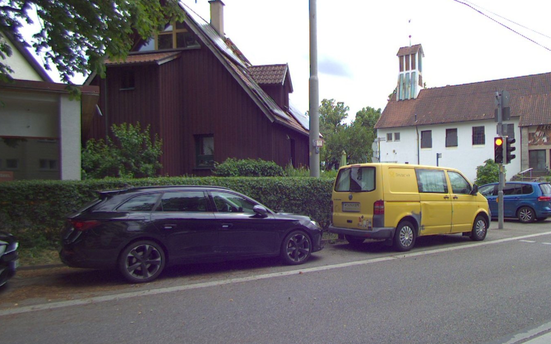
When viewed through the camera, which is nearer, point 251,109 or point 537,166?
point 251,109

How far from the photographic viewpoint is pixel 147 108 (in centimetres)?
1617

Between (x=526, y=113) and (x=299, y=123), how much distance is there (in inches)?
1361

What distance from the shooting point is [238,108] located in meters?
16.5

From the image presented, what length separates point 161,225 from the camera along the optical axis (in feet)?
20.9

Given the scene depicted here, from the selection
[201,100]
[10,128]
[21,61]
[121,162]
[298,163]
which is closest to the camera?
[10,128]

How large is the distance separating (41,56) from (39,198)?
276 cm

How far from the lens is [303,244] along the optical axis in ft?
25.4

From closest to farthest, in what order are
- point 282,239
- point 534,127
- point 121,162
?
point 282,239
point 121,162
point 534,127

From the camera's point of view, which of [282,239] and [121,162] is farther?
[121,162]

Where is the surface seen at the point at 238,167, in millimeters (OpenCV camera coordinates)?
(-1337, -168, 15101)

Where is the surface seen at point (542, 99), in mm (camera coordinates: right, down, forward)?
(30427, -7967, 43194)

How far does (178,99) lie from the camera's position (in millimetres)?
17292

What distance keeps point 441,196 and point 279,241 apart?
466 centimetres

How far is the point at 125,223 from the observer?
6.34 metres

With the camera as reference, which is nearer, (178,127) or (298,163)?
(178,127)

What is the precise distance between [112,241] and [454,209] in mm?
7792

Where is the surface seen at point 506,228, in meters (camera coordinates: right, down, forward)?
(7.40, 1.74, 12.20)

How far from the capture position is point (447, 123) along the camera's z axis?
49247 millimetres

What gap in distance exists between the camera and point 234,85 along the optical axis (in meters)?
16.5

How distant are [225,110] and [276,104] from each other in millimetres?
3261

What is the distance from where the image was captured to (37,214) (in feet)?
28.2

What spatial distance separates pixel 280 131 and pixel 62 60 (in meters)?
10.2
